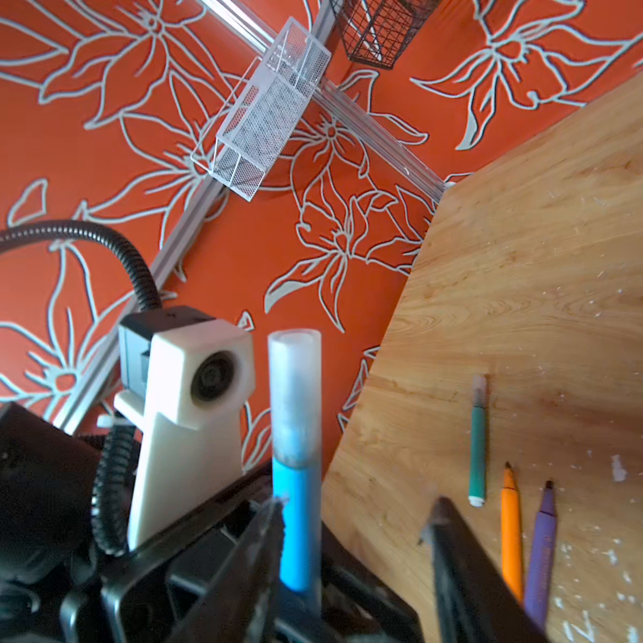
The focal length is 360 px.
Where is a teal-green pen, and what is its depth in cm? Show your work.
Location: (478, 449)
Edges: (477, 506), (478, 375)
Span in pixels = sqrt((478 - 477)^2 + (506 - 375)^2) = 131 px
Real span ≈ 14.1 cm
Depth = focal length * real span / span in pixels = 360 * 14.1 / 131 = 38.7 cm
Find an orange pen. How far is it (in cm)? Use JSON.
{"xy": [510, 492], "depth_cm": 33.6}
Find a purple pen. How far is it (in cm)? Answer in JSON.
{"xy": [542, 552], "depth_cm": 29.0}
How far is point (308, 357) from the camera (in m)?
0.10
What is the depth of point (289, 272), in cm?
72.3
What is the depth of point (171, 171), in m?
0.65
